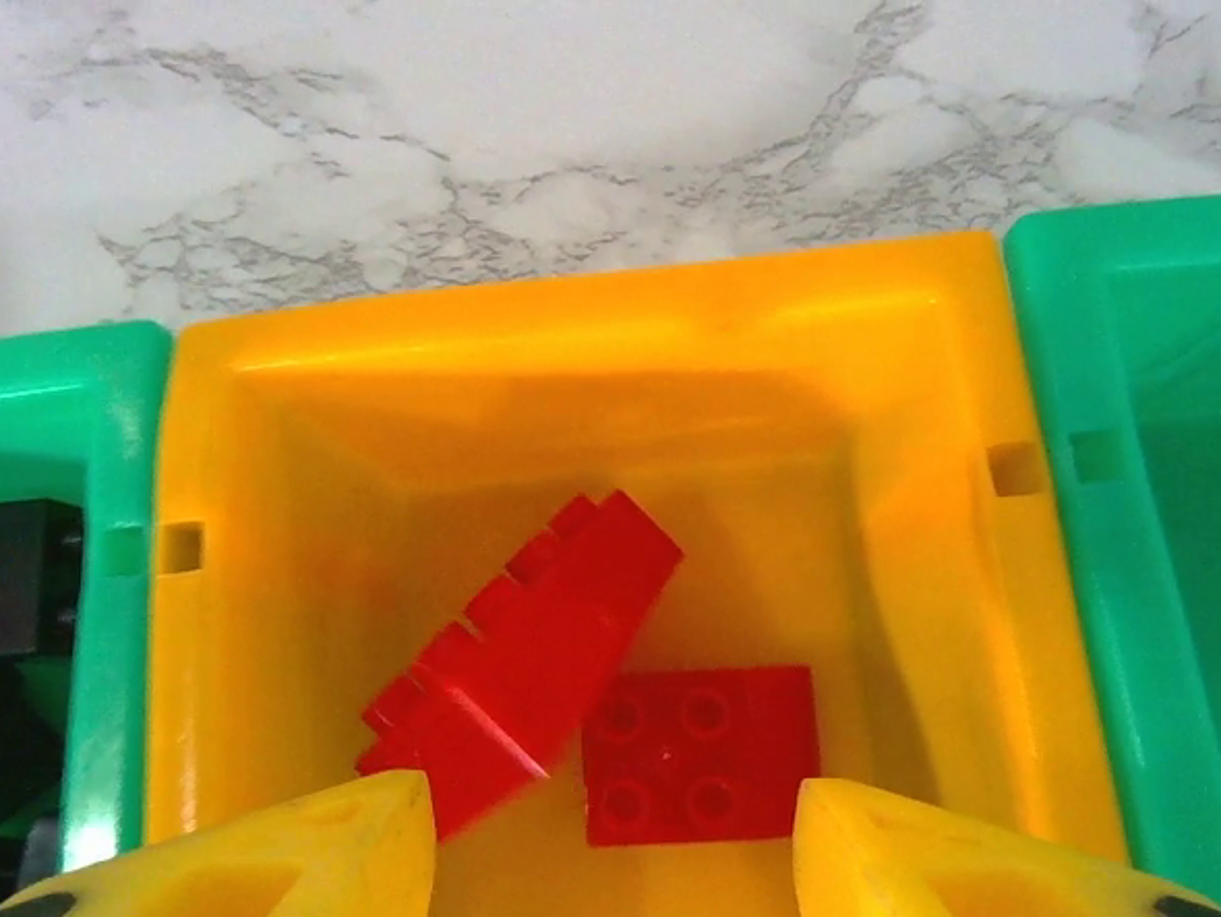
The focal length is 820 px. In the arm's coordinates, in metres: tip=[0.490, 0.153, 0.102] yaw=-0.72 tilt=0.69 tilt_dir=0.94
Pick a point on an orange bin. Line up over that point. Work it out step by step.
Orange bin: at (570, 355)
Spot straight below the gripper: (647, 770)
Error right in the picture ≈ -0.008 m
Error up in the picture ≈ 0.062 m
Picture right, in the arm's axes = (cos(yaw), sin(yaw)) = (cos(-0.72), sin(-0.72)) = (0.752, -0.659)
Picture up, in the arm's axes = (-sin(yaw), cos(yaw)) = (0.659, 0.752)
Move = error right · picture right + error up · picture up = -0.008 · (0.752, -0.659) + 0.062 · (0.659, 0.752) = (0.035, 0.052) m
Target = tip + move = (0.490, 0.153) + (0.035, 0.052) = (0.525, 0.205) m
Distance to move = √(0.035² + 0.052²) = 0.063 m
Lined up to begin with (within 0.02 m)? 0.063 ≥ 0.02, so no
